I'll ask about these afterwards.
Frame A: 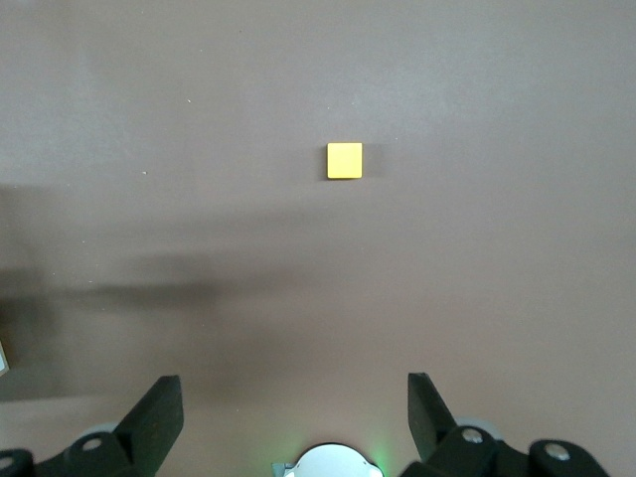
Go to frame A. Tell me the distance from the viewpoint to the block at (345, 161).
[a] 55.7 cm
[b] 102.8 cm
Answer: [a] 55.7 cm
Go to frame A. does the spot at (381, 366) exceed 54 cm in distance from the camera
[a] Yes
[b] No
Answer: [a] Yes
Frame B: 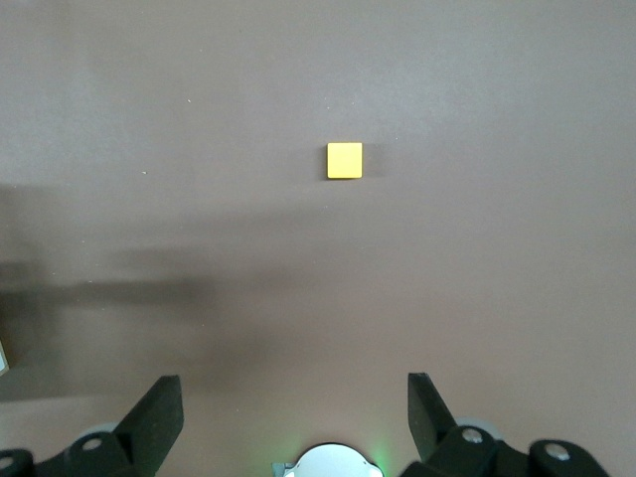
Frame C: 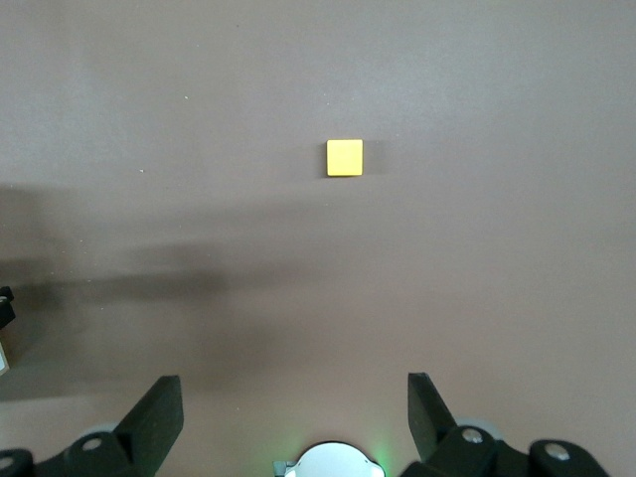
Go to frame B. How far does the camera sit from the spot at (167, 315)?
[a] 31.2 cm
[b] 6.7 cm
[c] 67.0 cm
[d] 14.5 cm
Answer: [c] 67.0 cm
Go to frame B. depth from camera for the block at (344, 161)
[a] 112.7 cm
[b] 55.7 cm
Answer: [b] 55.7 cm
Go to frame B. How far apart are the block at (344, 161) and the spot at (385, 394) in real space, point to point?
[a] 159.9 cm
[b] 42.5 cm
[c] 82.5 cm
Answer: [b] 42.5 cm
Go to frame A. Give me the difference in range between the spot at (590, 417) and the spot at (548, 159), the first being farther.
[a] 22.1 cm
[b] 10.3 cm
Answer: [b] 10.3 cm
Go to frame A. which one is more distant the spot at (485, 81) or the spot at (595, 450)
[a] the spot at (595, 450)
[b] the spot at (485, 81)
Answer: [a] the spot at (595, 450)
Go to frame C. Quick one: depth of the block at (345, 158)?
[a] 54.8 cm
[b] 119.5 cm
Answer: [a] 54.8 cm
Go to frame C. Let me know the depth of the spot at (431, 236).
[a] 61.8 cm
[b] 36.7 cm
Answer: [a] 61.8 cm
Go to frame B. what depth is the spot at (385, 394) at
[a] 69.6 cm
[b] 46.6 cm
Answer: [a] 69.6 cm
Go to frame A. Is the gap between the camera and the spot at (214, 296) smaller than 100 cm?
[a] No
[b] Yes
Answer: [b] Yes
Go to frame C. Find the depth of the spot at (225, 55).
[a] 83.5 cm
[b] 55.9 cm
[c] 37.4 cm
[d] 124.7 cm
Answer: [b] 55.9 cm
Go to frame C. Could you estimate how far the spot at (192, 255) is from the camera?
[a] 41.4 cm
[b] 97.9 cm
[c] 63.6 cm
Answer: [c] 63.6 cm
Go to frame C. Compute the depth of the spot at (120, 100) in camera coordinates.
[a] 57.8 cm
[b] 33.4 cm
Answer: [a] 57.8 cm
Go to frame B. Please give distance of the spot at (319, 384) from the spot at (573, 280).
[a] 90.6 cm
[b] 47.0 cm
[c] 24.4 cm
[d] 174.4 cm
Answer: [b] 47.0 cm
